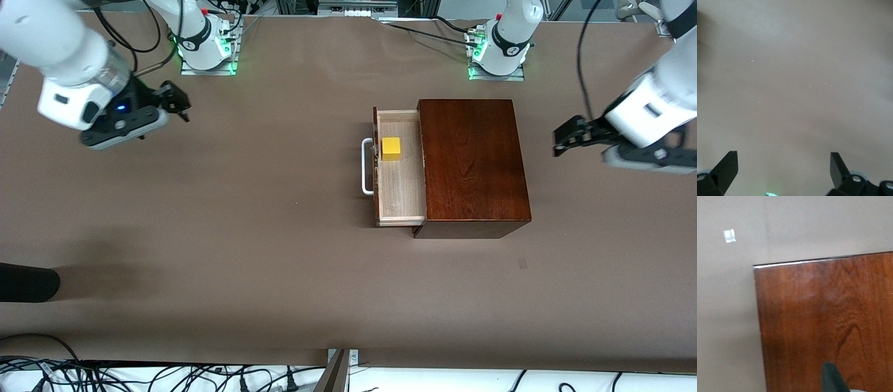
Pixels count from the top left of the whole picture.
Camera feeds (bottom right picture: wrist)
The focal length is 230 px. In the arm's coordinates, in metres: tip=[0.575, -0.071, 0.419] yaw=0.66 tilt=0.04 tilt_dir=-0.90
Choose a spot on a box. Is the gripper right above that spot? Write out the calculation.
Box: at (836, 330)
Going straight down, the gripper lands at: (758, 304)
Gap right in the image ≈ 0.126 m
Gap up in the image ≈ -0.046 m
Image right, in the arm's axes = (cos(yaw), sin(yaw)) = (cos(0.66), sin(0.66)) = (0.790, 0.613)
Image up, in the arm's axes = (-sin(yaw), cos(yaw)) = (-0.613, 0.790)
Move = gap right × image right + gap up × image up = 0.126 × (0.790, 0.613) + (-0.046) × (-0.613, 0.790) = (0.128, 0.041) m
Target = tip + move = (0.575, -0.071) + (0.128, 0.041) = (0.703, -0.030) m
Distance to move = √(0.128² + 0.041²) = 0.134 m
Lined up (within 0.02 m)? 0.134 ≥ 0.02, so no
